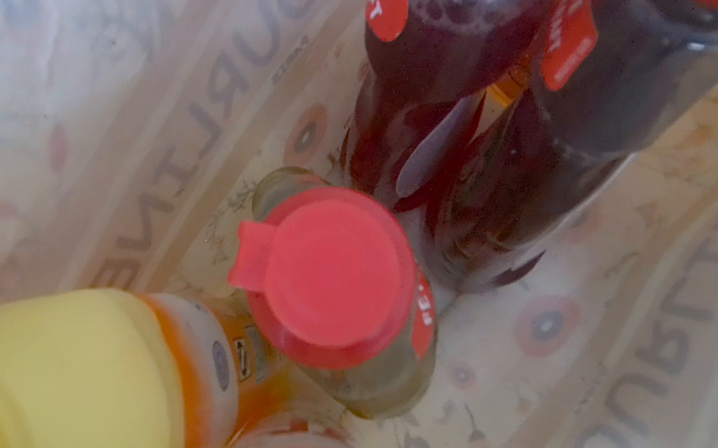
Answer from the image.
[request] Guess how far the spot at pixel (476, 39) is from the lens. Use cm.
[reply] 12.7 cm.
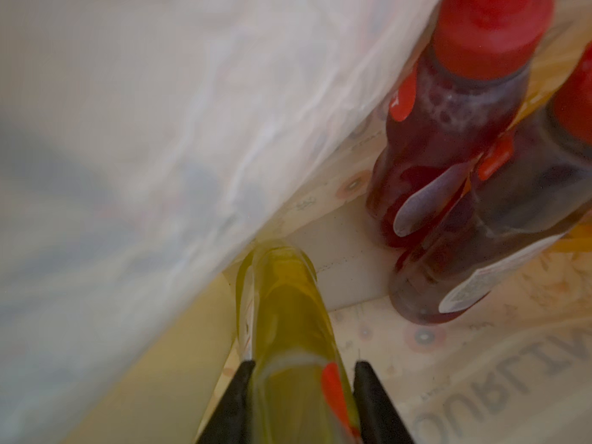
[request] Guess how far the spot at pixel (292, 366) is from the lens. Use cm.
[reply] 7.6 cm.
